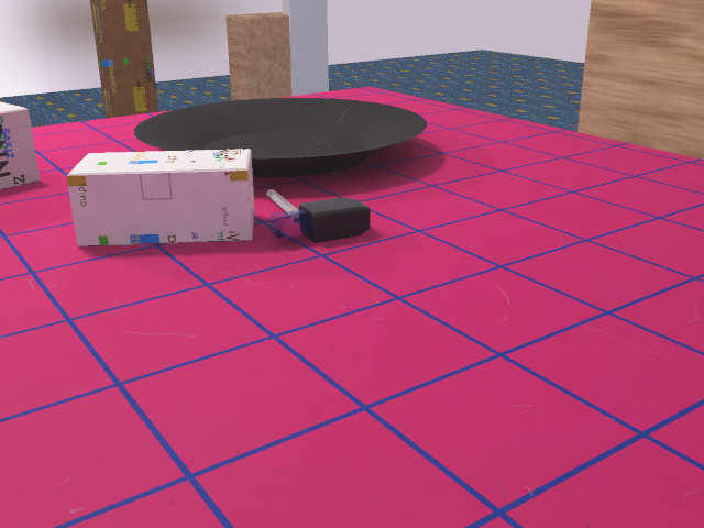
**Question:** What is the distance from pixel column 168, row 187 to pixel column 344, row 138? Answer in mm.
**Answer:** 196

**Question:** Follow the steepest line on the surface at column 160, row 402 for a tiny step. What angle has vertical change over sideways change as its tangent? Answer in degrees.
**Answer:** 0

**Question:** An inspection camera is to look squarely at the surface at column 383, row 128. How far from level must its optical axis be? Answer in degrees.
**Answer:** 67

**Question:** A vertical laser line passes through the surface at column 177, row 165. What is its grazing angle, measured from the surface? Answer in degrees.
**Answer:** 89

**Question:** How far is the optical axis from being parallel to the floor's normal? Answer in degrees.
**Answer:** 68

